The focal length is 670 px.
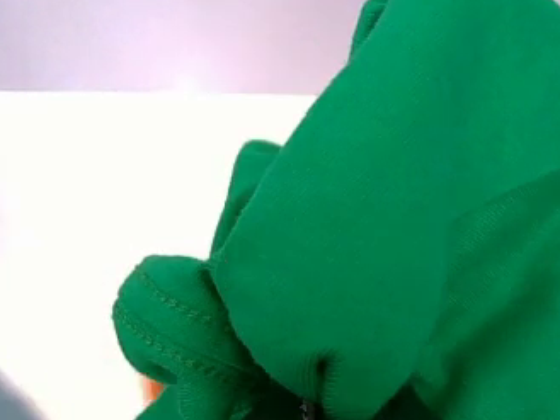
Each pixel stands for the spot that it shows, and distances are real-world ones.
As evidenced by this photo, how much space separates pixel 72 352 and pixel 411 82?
0.533 meters

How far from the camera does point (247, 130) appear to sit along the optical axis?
73.8 centimetres

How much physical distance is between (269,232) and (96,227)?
0.582m

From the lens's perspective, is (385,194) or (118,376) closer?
(385,194)

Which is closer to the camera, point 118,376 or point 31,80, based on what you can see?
point 118,376

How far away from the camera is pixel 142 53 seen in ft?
2.378

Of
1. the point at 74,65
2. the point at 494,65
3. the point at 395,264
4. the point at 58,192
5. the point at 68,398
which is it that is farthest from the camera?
the point at 74,65

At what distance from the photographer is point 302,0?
2.204 ft

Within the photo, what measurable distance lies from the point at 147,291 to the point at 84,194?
0.584 metres

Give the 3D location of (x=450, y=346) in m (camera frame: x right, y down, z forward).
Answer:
(0.032, 0.025, 0.121)

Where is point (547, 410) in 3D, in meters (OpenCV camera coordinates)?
(0.050, 0.038, 0.118)

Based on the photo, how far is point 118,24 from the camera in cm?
69.4

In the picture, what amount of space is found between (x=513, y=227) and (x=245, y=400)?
0.199ft

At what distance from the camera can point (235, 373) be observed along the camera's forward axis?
11.5 centimetres

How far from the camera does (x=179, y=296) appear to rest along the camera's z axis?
0.398 ft

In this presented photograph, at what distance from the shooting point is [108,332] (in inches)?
23.68

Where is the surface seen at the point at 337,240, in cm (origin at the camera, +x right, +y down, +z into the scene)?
(0.9, 0.5, 10.6)

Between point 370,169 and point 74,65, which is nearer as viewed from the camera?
point 370,169

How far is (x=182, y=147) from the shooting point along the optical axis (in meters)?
0.722

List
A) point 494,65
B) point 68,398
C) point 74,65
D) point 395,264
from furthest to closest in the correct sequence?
point 74,65, point 68,398, point 494,65, point 395,264

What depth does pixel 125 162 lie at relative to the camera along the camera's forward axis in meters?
0.708

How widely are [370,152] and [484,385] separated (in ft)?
0.158

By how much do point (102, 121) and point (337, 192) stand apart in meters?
0.663
